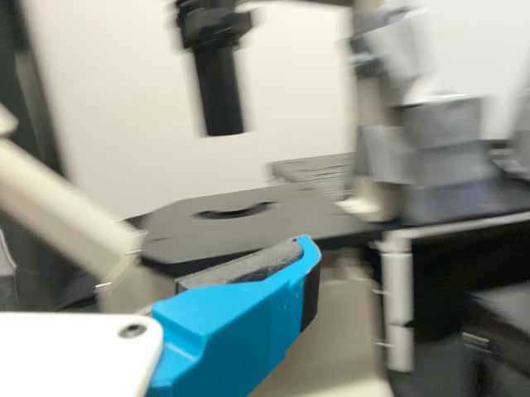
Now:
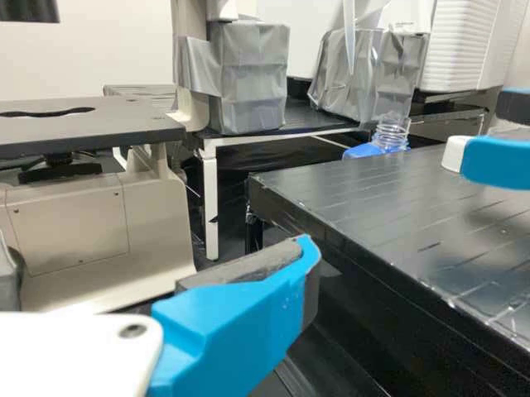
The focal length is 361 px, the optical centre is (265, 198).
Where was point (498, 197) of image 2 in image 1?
out of view
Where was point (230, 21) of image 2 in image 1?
[419, 105]
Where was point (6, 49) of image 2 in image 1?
[191, 139]
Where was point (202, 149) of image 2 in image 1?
[386, 242]
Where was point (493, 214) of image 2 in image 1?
out of view
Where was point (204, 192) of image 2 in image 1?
[388, 291]
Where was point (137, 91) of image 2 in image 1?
[298, 167]
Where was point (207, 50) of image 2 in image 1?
[396, 136]
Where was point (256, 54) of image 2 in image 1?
[447, 133]
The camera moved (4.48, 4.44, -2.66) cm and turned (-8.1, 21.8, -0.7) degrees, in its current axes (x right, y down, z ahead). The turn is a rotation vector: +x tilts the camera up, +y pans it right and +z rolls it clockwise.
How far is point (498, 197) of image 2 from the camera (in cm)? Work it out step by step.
Match in image 1: out of view, so can't triangulate
Depth ≈ 25.8 cm
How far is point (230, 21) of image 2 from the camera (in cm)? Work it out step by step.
Match in image 1: (419, 105)
Lens distortion: small
With the camera's turn undone = (419, 105) rotated by (8.1, -21.8, 0.7) degrees = (278, 59)
Parallax in x = 278 - 230 = 48 px
Pixels from centre = 278 - 265 = 13 px
Depth = (focal length × move right - pixels from centre × move ahead) / parallax = (361 × 4.48 - 13 × (-2.66)) / 48 = (1617.28 - (-34.58)) / 48 = 1651.86 / 48 = 34.4 cm
